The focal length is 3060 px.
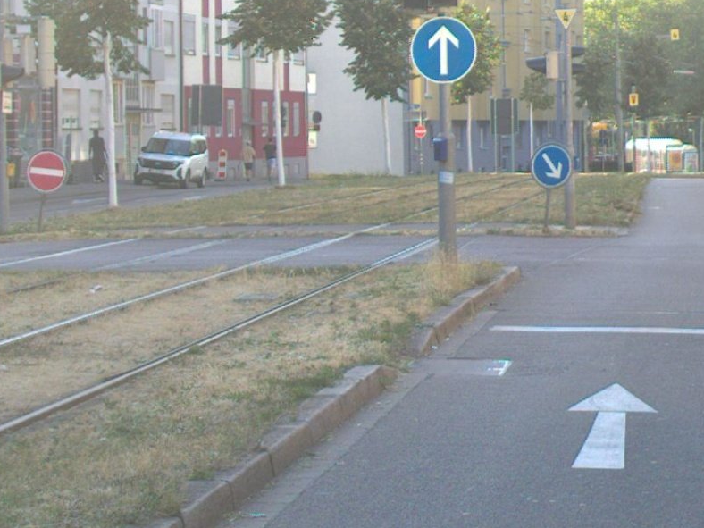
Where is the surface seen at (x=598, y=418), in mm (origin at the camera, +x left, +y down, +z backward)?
(-1327, 828, -16517)

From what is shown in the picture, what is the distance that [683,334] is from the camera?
23.7m

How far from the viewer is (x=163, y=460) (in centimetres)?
1297

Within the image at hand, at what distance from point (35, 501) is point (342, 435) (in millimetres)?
3832

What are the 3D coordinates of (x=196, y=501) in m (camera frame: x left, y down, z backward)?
(0.56, 0.85, -11.12)

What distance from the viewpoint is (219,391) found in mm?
17020

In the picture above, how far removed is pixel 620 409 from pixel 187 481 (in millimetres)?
5460

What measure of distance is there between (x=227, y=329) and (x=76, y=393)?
5.95m

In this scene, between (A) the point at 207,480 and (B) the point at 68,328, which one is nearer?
(A) the point at 207,480

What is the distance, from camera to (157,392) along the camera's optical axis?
17.6 meters

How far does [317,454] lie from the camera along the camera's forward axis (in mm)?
14293

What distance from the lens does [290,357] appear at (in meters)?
20.1

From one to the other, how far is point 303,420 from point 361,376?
2777 mm

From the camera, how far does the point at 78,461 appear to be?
13293mm

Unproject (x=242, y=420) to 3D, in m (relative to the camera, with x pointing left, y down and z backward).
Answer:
(0.53, 0.75, -14.89)

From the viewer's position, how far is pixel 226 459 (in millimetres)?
12885

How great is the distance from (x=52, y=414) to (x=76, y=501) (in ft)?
16.8

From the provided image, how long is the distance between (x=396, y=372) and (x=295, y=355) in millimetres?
2224

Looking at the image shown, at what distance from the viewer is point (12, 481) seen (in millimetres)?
12740
